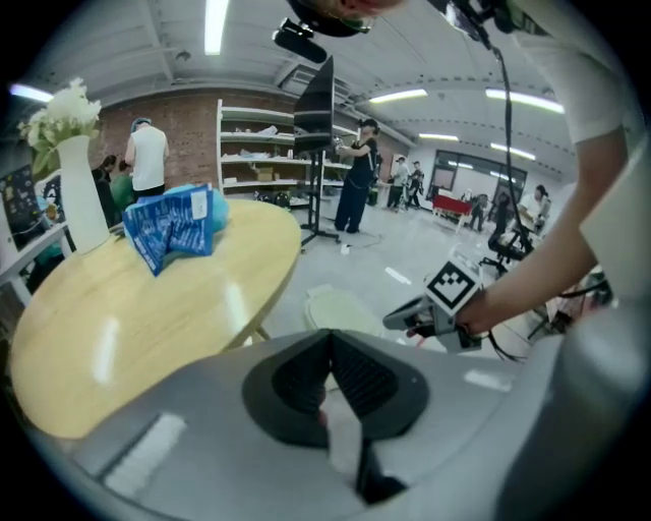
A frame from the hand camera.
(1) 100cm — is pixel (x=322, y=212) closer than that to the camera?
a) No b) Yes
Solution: a
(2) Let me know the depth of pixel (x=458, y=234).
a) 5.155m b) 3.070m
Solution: b
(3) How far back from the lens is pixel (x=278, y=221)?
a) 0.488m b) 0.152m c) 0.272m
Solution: c
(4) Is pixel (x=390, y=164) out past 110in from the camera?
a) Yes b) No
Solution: a
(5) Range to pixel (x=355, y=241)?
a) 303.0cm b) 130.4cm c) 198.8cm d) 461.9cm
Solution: c
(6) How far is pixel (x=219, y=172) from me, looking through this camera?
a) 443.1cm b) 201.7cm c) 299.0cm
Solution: b
